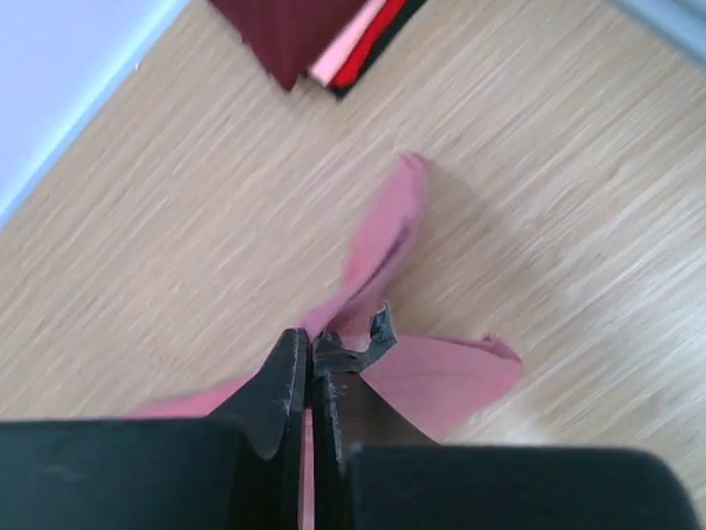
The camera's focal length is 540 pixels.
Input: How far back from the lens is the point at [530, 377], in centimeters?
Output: Around 38.0 centimeters.
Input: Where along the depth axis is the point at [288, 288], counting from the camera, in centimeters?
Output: Close to 47.0 centimeters.
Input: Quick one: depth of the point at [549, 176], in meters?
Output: Somewhere near 0.399 meters.
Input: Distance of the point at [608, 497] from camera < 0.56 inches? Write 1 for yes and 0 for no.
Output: 0
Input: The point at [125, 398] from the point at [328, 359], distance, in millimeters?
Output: They're about 474 millimeters apart.
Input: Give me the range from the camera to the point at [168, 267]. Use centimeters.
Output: Maybe 53.0 centimeters.
